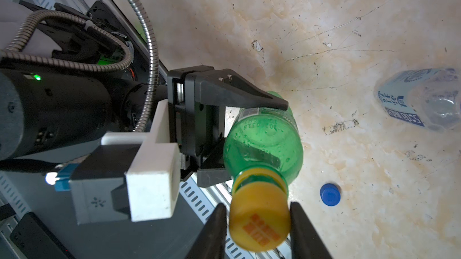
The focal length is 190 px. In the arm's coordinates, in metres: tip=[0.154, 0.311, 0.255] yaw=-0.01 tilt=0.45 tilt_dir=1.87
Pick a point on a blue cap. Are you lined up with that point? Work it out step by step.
Blue cap: pixel (330, 194)
Going straight down, the gripper lands at: (259, 217)
Gap right in the picture ≈ 0.087 m
Gap up in the picture ≈ -0.093 m, ignoring height (the point only appears above the landing spot because of the viewpoint)
Picture right, in the arm's axes = (cos(yaw), sin(yaw)) = (cos(-0.01), sin(-0.01)) = (1.000, -0.010)
Picture up, in the arm's axes = (-sin(yaw), cos(yaw)) = (0.010, 1.000)
Move = gap right · picture right + gap up · picture up = 0.087 · (1.000, -0.010) + (-0.093) · (0.010, 1.000) = (0.086, -0.094) m
Target = tip + move = (0.154, 0.311) + (0.086, -0.094) = (0.240, 0.217) m
Distance to move = √(0.086² + (-0.094)²) = 0.127 m
Lined up (within 0.02 m)? 0.127 ≥ 0.02, so no
